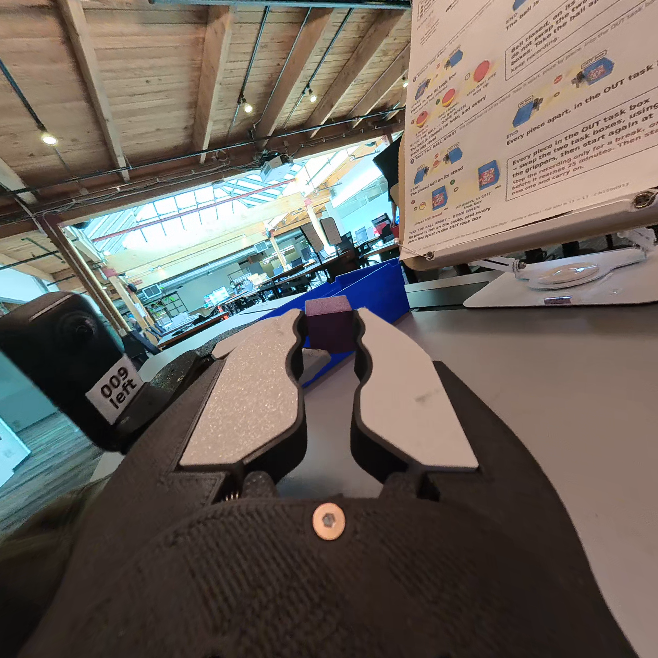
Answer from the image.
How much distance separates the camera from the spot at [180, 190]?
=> 187.0 inches.
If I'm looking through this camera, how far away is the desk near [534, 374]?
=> 9.4 inches.
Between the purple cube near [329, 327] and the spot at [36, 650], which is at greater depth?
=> The purple cube near [329, 327].
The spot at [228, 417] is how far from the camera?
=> 2.9 inches.
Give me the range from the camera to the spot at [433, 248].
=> 14.3 inches.
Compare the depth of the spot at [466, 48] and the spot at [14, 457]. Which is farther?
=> The spot at [14, 457].
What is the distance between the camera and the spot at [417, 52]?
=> 16.3 inches.
